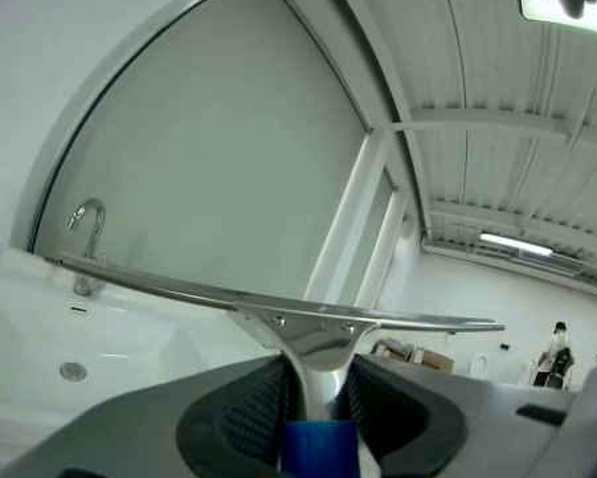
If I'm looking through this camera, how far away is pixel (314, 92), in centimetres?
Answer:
Estimated at 120.9 centimetres.
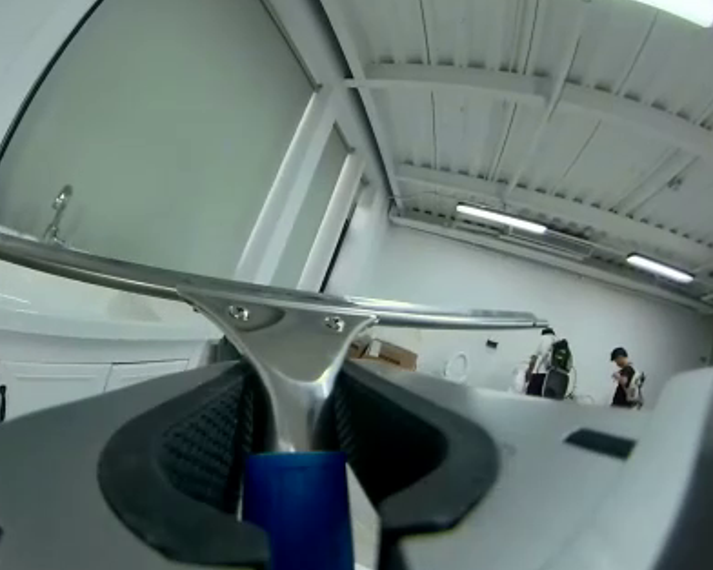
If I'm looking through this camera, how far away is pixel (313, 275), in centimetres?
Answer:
Estimated at 293.5 centimetres.
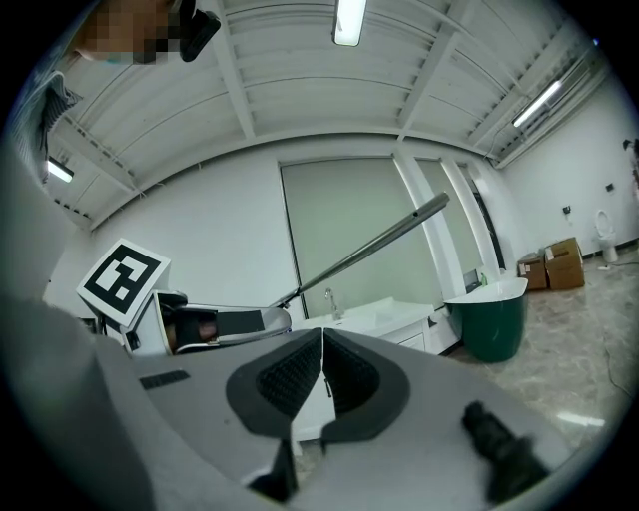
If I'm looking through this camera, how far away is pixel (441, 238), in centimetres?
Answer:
Estimated at 145.4 centimetres.
